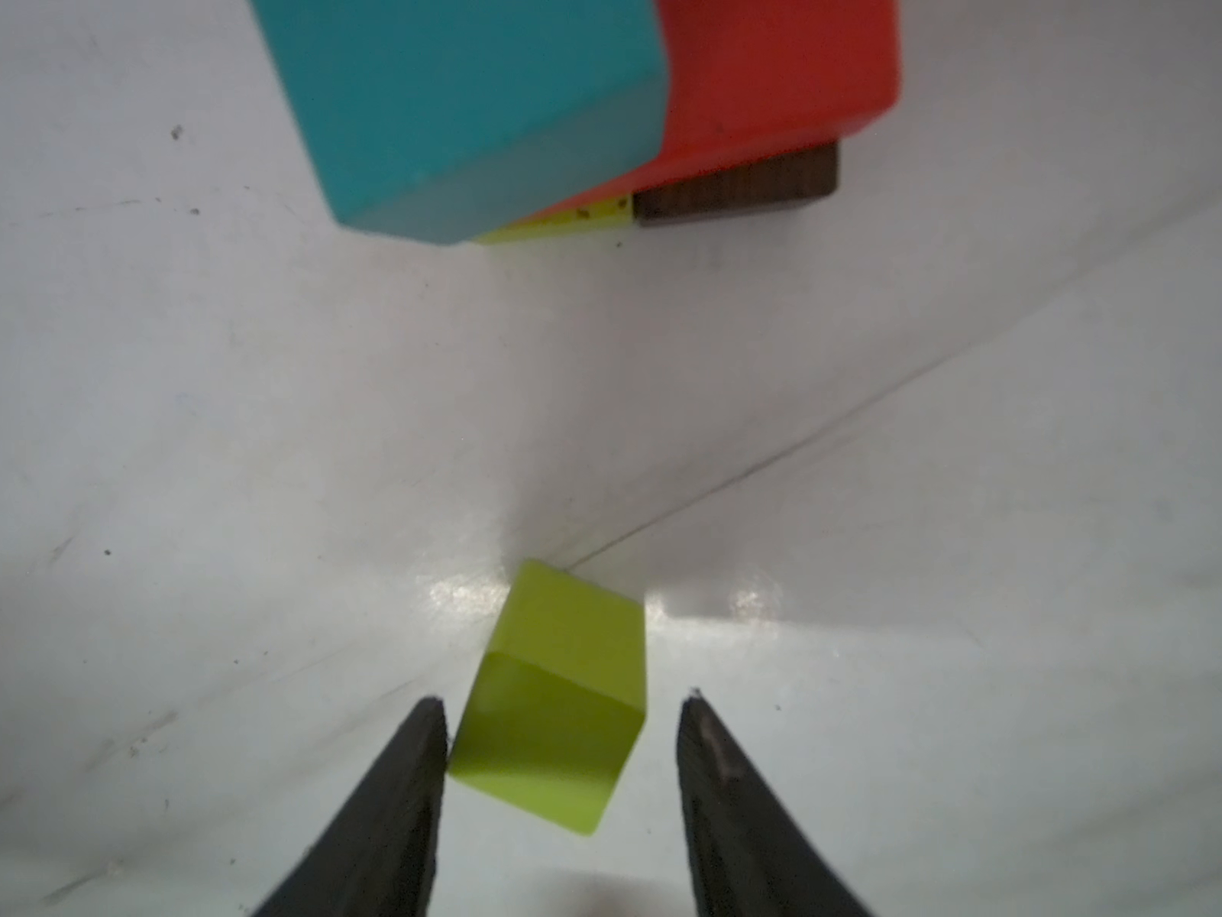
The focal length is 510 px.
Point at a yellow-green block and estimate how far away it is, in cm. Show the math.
Position in the image: (558, 695)
Opposite edges: (480, 666), (639, 729)
Span in the image = sqrt((639 - 480)^2 + (729 - 666)^2) = 171 px
Real span: about 2.9 cm
Depth = focal length * real span / span in the image = 510 * 2.9 / 171 = 8.6 cm
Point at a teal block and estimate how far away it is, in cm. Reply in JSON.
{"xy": [467, 109], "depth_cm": 4.0}
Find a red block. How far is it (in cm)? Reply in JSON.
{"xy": [783, 78], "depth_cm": 6.0}
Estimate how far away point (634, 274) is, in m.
0.098
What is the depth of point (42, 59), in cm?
10.3
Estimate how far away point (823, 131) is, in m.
0.066
